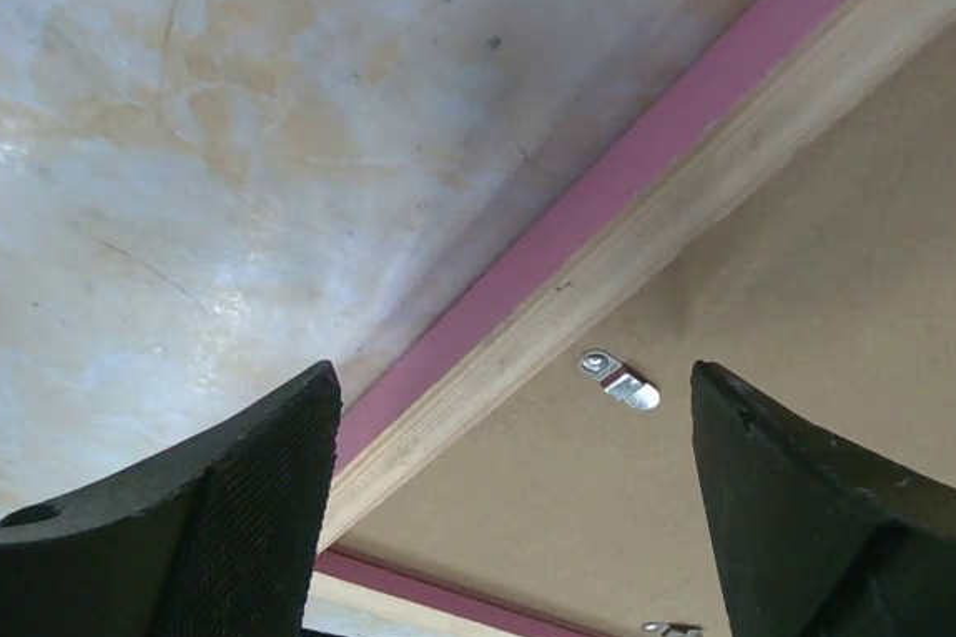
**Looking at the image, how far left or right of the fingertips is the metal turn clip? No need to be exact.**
27 mm to the right.

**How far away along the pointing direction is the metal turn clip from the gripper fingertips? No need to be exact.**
19 mm.

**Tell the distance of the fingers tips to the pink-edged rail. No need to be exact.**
50 mm.

